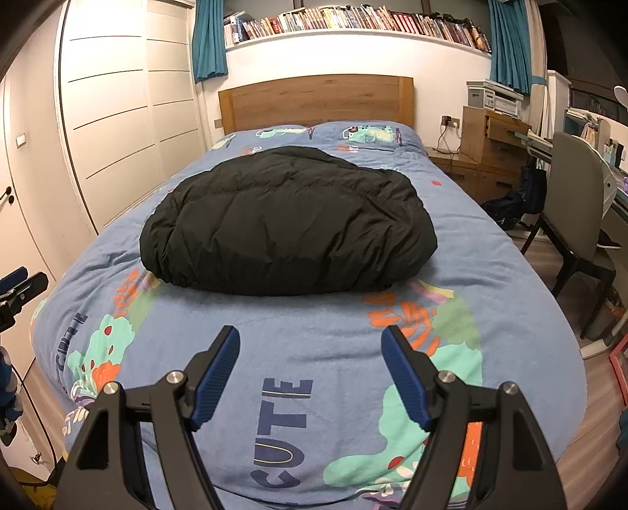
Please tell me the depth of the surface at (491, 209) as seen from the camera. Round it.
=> 4 feet
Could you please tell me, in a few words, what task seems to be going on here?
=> Folding or handling a black puffer garment
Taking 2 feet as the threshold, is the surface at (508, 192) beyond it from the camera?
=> yes
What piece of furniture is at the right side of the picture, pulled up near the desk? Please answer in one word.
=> Chair
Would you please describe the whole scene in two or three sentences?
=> This is a bedroom seen through a wide-angle lens, with a bundled black puffer item lying on a bed covered in blue bedding with a colourful print. Behind the wooden headboard is a long row of books on a ledge, with teal curtains on either side, a white wardrobe on the left, and a desk and grey chair on the right. Two dark gripper fingers with blue pads reach in from the bottom of the view.
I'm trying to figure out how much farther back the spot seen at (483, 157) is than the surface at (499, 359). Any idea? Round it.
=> 3 feet
